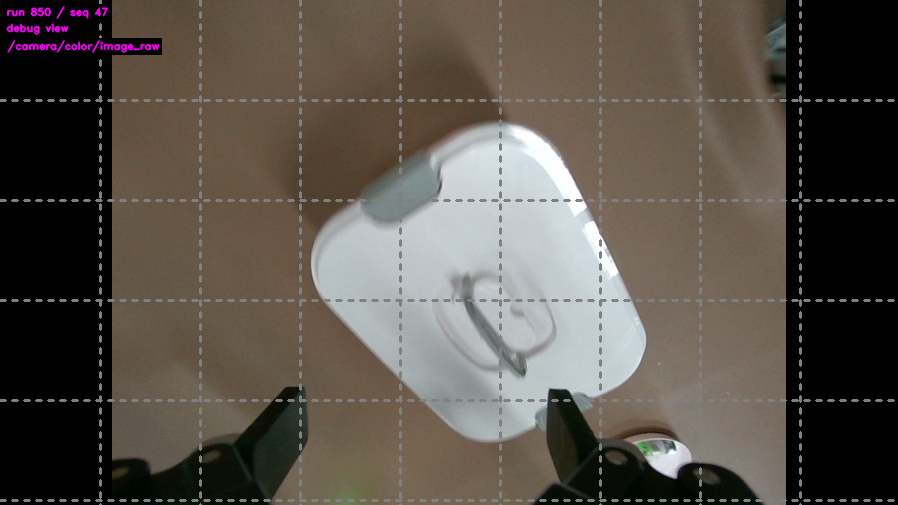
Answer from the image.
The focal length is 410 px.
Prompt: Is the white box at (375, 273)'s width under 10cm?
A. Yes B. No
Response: B

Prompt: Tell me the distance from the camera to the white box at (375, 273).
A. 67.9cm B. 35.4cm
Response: B

